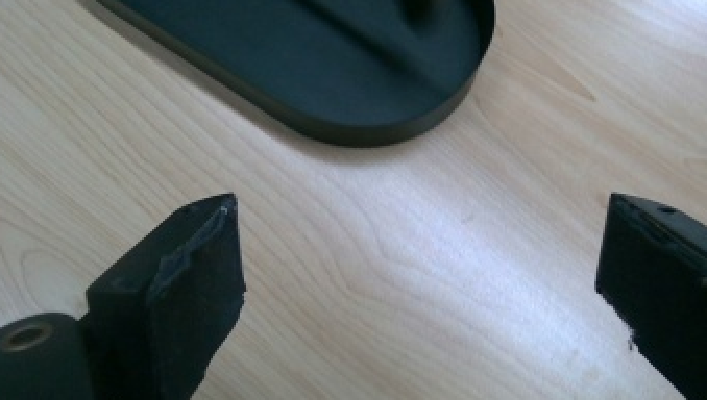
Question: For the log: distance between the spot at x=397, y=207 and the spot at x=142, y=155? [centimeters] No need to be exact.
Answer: 15

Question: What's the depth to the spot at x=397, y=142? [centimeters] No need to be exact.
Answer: 26

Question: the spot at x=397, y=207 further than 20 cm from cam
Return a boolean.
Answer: true

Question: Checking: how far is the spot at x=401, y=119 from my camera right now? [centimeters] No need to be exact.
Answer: 27

